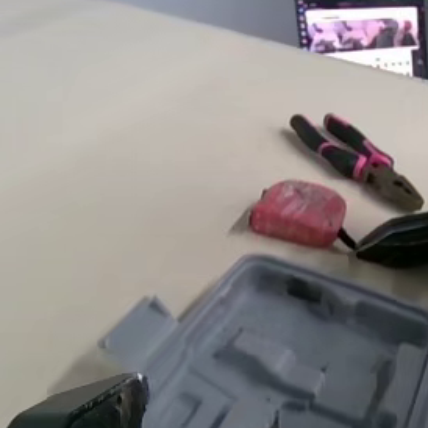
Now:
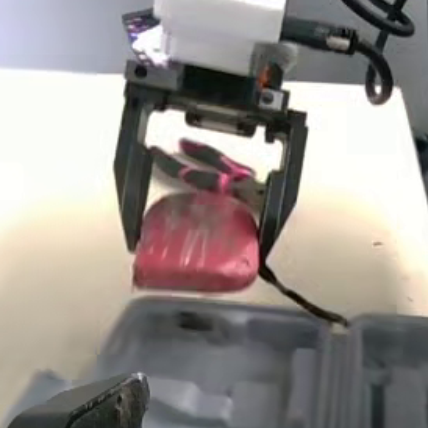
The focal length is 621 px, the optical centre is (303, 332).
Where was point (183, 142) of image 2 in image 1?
[329, 118]
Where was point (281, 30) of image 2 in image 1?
moved
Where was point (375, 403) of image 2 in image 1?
out of view
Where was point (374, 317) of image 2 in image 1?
out of view
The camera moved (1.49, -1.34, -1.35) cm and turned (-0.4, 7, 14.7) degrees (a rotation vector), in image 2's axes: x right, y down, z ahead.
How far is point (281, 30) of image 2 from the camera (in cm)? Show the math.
Same point in image 1: it moved, so can't triangulate
Depth by eye ~ 24.2 cm
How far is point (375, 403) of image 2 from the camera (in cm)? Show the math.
Same point in image 1: out of view, so can't triangulate
Depth by eye ~ 30.0 cm
